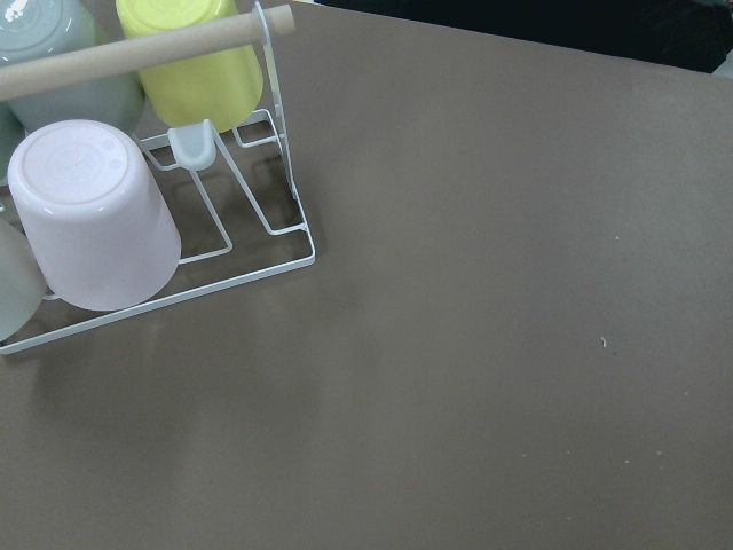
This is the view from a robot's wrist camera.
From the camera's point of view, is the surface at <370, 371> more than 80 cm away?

no

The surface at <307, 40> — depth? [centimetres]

46.1

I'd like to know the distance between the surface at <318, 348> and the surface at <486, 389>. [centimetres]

12.3

